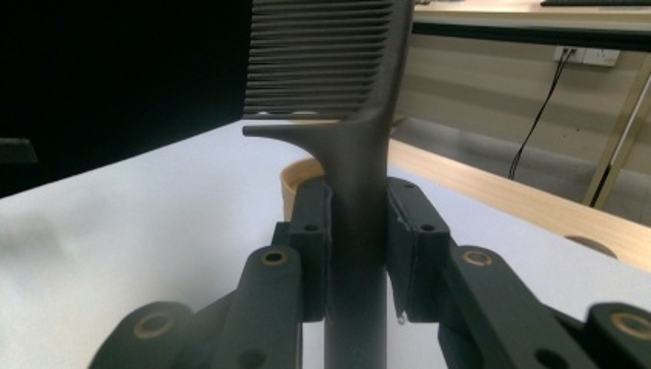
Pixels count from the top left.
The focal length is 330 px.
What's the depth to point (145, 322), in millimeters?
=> Roughly 57 mm
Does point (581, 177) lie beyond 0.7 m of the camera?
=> Yes
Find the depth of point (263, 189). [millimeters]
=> Roughly 424 mm
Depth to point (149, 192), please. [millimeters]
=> Roughly 441 mm
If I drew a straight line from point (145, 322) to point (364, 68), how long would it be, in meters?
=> Roughly 0.075 m
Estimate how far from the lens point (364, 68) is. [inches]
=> Roughly 3.5 in
